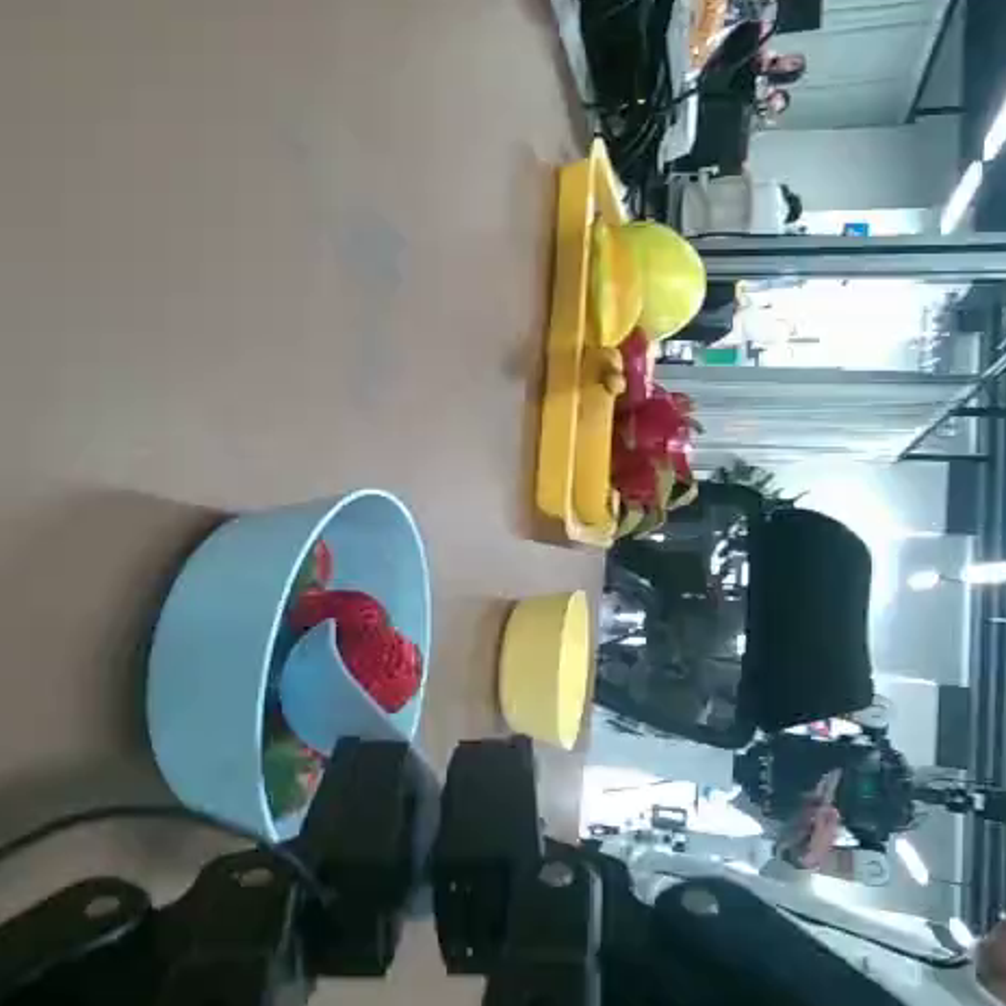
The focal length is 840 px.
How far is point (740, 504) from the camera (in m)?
1.590
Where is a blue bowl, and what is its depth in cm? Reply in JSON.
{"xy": [228, 597], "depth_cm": 22.5}
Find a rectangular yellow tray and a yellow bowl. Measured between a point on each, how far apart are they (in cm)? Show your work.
Rectangular yellow tray: at (575, 413), depth ≈ 65.6 cm
Yellow bowl: at (547, 647), depth ≈ 57.8 cm
Gap across the image ≈ 17.3 cm
Depth gap = 65.6 - 57.8 = 7.8 cm
Straight-line distance = √(gap across the image² + depth gap²) = √(17.3² + 7.8²) = 19.0 cm
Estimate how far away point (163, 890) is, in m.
0.252
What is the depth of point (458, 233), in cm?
47.2
